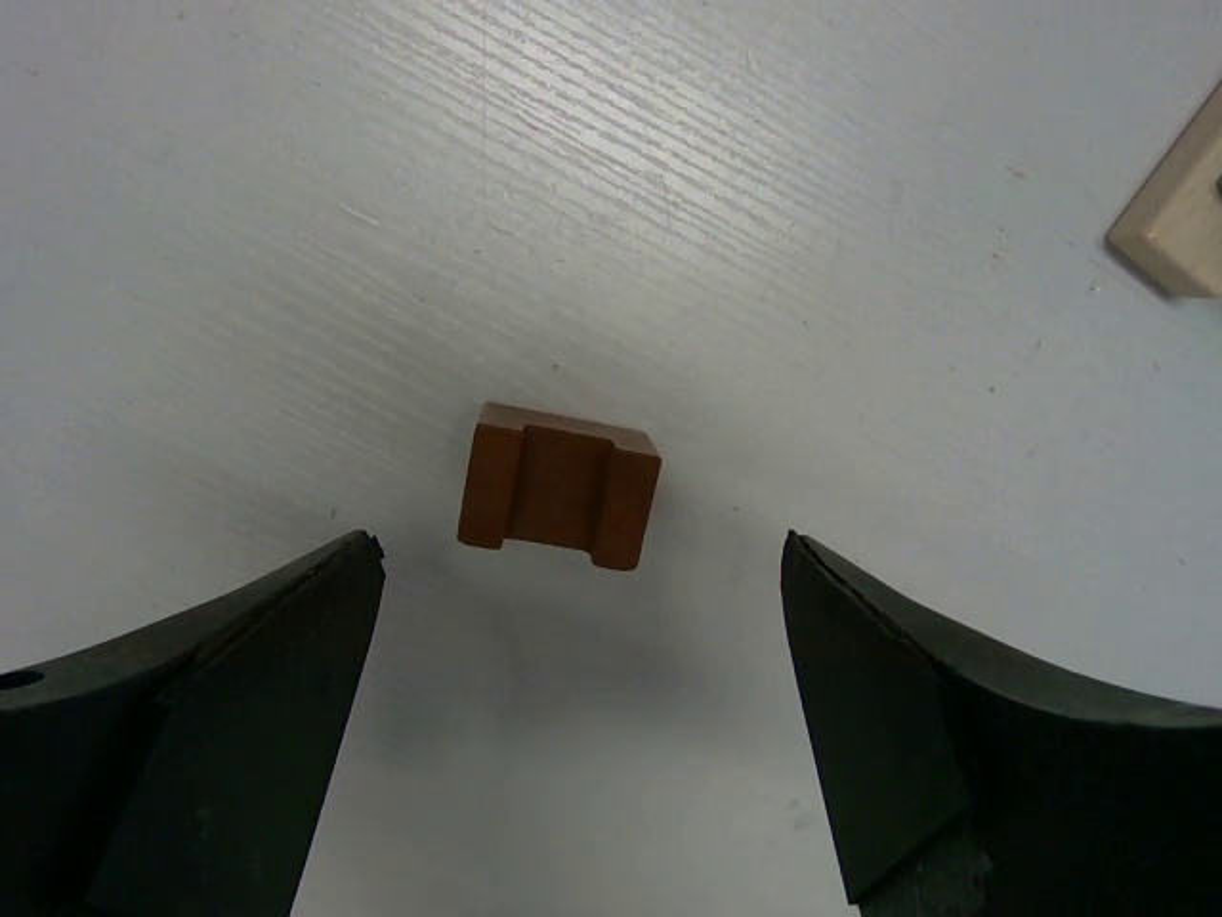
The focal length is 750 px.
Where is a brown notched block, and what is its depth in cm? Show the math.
Location: (560, 484)
Edge pixels: (468, 471), (650, 506)
Span in the image = sqrt((650 - 468)**2 + (506 - 471)**2) = 185 px
Actual span ~ 4.4 cm
Depth = focal length * actual span / span in the image = 750 * 4.4 / 185 = 17.8 cm
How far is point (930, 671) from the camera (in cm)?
8.3
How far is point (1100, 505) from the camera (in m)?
0.22
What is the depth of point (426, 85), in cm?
17.7
